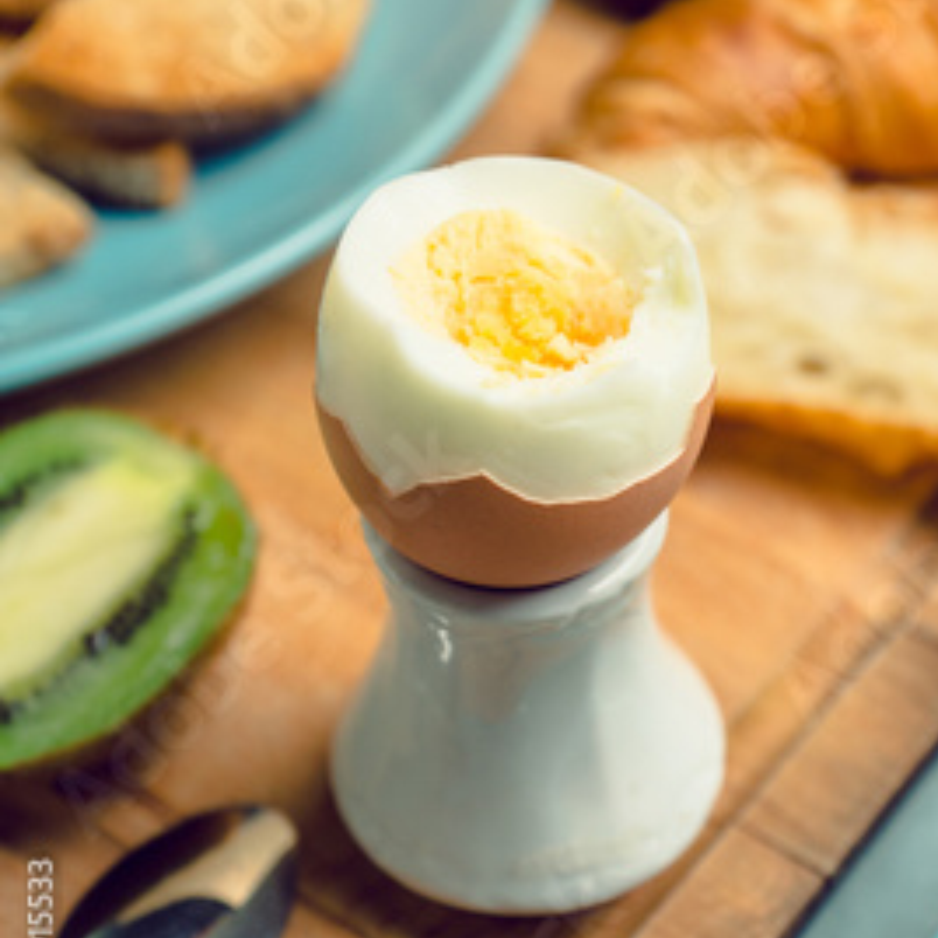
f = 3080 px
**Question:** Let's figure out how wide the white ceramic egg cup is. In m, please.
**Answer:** 0.046 metres.

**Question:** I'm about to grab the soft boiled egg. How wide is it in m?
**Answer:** 0.046 metres.

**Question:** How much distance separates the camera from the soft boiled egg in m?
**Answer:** 0.330 metres.

